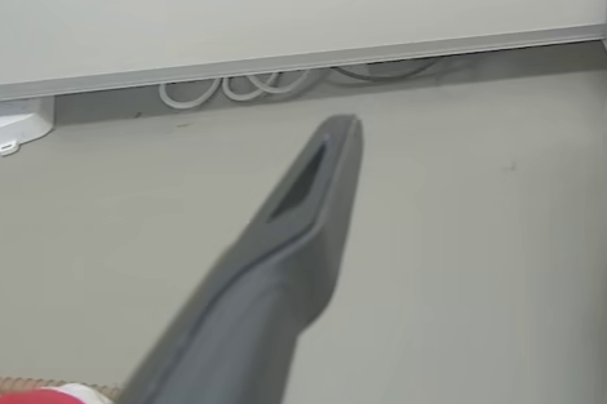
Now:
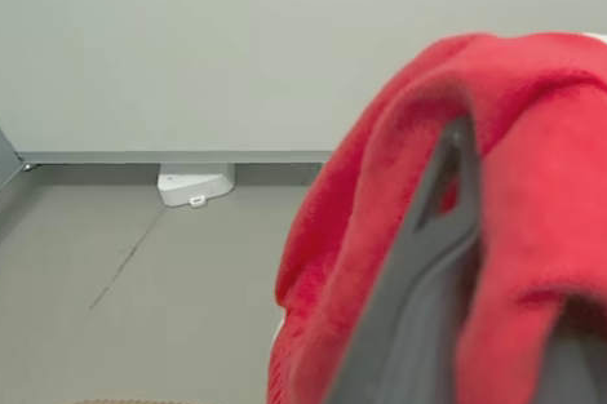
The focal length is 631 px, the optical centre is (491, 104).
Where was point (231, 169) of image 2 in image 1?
[47, 105]
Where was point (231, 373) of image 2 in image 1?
[52, 337]
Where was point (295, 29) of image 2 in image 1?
out of view
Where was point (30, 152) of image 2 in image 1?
out of view
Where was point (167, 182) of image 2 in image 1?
out of view
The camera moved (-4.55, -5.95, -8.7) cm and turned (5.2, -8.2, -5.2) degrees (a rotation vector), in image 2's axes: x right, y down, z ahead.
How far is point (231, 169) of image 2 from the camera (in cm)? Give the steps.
Match in image 1: (47, 105)
Lens distortion: too large to triangulate
Estimated depth ~ 86.0 cm
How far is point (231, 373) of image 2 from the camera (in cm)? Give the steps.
Match in image 1: (52, 337)
Lens distortion: too large to triangulate
Estimated depth ~ 63.0 cm
